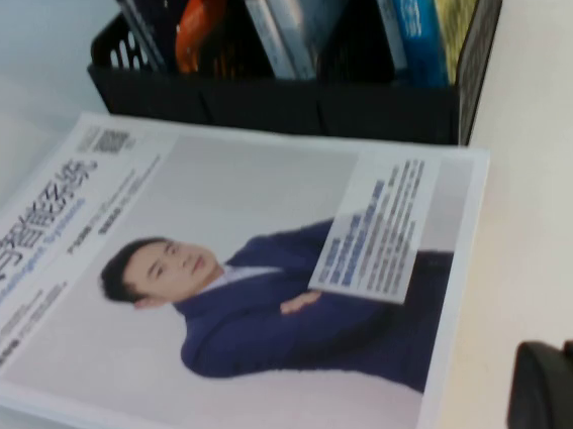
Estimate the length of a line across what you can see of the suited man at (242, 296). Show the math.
True size ≈ 18.4 cm
Edges: (103, 287), (441, 310)
Size in the image = √((441 − 103)² + (310 − 287)²) = 339 px
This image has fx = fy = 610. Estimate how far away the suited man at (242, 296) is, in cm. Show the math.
Distance = focal length × true size ÷ size in the image = 610 × 18.4 ÷ 339 = 33.1 cm
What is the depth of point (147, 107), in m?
0.442
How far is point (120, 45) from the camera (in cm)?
46.1
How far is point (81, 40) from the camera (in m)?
0.616
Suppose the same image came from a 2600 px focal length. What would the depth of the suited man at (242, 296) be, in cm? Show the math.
Distance = focal length × true size ÷ size in the image = 2600 × 18.4 ÷ 339 = 141.1 cm
